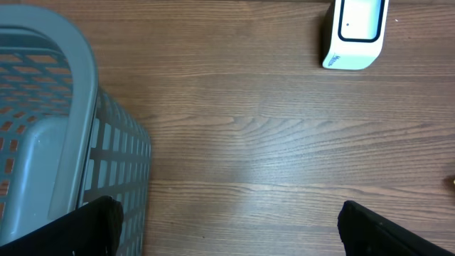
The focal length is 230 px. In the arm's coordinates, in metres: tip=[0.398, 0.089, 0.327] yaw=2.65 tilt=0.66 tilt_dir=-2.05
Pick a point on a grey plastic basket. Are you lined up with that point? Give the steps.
Grey plastic basket: pixel (76, 149)
Where the gripper would land if lowered vertically: (229, 184)
Offset right in the picture ~ -0.101 m
Offset up in the picture ~ 0.030 m
Picture right, in the arm's axes = (cos(yaw), sin(yaw)) = (cos(2.65), sin(2.65)) = (-0.882, 0.472)
Picture up, in the arm's axes = (-sin(yaw), cos(yaw)) = (-0.472, -0.882)
Move = offset right * picture right + offset up * picture up = -0.101 * (-0.882, 0.472) + 0.030 * (-0.472, -0.882) = (0.075, -0.074) m
Target = tip + move = (0.398, 0.089) + (0.075, -0.074) = (0.473, 0.015) m
Distance to move = sqrt(0.075**2 + (-0.074)**2) = 0.105 m
Lined up (within 0.02 m)? 0.105 >= 0.02, so no
